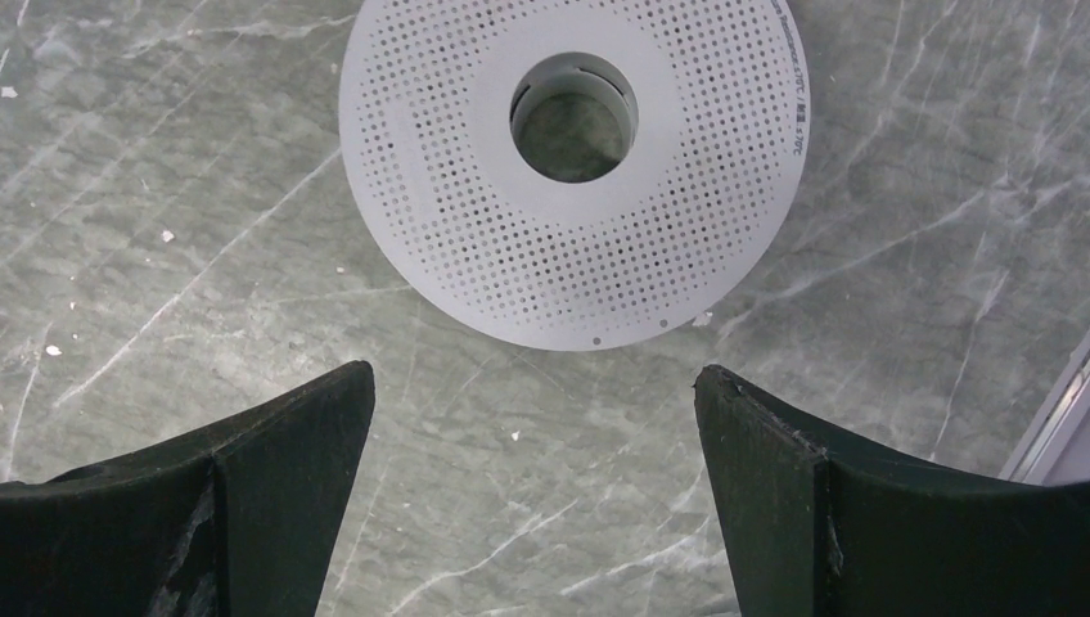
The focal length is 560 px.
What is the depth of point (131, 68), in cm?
29.9
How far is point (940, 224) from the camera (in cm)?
30.4
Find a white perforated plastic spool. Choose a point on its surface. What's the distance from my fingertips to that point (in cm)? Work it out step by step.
Where the fingertips would meet: pixel (533, 376), depth ≈ 14.9 cm
White perforated plastic spool: pixel (570, 266), depth ≈ 24.1 cm
Ahead = object depth − fingertip depth = 24.1 − 14.9 = 9.2 cm
Right of the fingertips ≈ 1.2 cm
Down from the fingertips ≈ -3.6 cm
Straight-line distance = √(ahead² + right² + down²) = √(9.2² + 1.2² + (-3.6)²) = 10.0 cm
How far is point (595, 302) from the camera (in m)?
0.24
